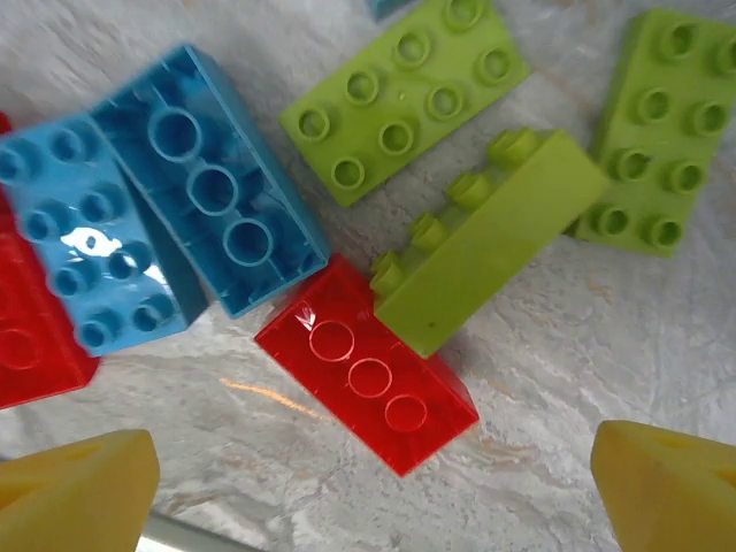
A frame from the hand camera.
What side-to-side motion aligns the claw with the red brick at <366, 377>? A rough figure will do.

Left: 2 mm.

Say the depth of the red brick at <366, 377>. A rough figure will do.

131 mm.

